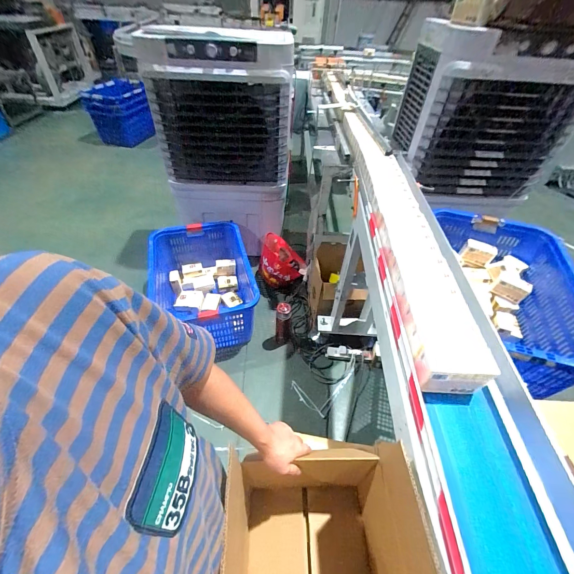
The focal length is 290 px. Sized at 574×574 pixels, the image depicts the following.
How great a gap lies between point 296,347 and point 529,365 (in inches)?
39.03

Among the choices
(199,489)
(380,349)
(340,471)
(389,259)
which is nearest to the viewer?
(199,489)

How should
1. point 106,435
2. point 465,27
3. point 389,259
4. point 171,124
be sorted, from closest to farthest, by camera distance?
point 106,435 → point 389,259 → point 465,27 → point 171,124

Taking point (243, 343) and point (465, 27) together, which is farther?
point (243, 343)

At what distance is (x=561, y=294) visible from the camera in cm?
107.6

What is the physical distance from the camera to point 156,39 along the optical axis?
105.8cm

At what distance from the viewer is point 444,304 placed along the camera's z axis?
0.61m

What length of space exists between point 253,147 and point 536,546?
5.244 ft

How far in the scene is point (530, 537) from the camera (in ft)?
1.45

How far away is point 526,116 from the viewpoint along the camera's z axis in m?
1.19

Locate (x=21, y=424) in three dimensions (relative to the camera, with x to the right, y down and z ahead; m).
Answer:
(-0.154, 0.080, 0.169)

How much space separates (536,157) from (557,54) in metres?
0.42

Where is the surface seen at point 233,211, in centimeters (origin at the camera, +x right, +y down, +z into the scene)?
(-32.1, -45.0, 174.1)

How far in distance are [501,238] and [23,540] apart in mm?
1551

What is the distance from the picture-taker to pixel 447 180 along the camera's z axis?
1.38 metres

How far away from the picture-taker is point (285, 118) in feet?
4.45

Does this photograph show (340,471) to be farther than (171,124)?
No

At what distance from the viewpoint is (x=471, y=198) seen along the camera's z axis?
4.736ft

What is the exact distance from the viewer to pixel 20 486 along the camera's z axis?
0.16 m

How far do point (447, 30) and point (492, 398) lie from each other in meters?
1.27

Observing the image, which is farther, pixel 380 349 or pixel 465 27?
pixel 380 349

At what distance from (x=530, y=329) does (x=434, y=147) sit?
0.86 m

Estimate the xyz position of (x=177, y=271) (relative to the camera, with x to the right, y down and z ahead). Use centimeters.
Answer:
(-64.3, -8.9, 170.9)
